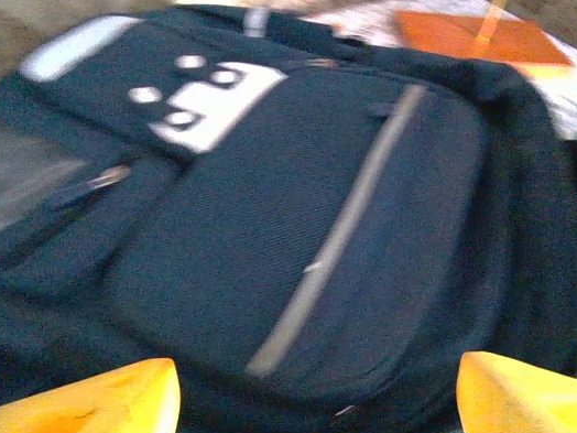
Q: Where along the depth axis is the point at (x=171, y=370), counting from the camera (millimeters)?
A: Approx. 91 mm
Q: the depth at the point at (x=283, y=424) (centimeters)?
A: Approx. 17.8 cm
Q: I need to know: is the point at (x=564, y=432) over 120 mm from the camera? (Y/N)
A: N
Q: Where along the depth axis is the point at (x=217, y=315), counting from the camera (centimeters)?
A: Approx. 19.8 cm
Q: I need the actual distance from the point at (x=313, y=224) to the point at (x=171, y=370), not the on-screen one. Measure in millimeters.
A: Approx. 142 mm
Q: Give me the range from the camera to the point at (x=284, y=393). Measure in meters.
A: Approx. 0.175 m
